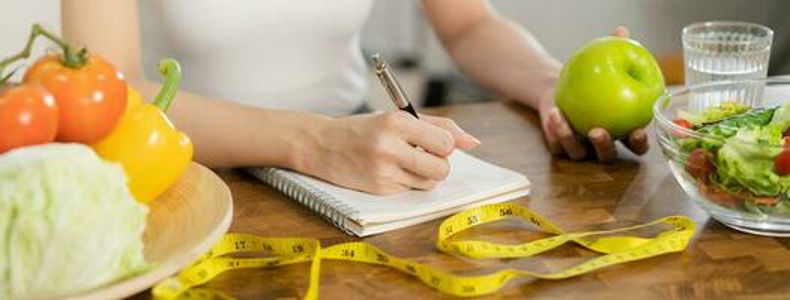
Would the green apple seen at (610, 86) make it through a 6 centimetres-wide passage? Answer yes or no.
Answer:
No
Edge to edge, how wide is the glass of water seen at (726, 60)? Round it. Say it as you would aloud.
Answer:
Nine centimetres
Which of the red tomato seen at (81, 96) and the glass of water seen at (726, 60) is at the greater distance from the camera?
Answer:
The glass of water
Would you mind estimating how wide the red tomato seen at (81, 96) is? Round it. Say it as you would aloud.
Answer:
Seven centimetres
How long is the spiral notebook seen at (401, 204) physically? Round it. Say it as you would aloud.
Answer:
Twenty-one centimetres
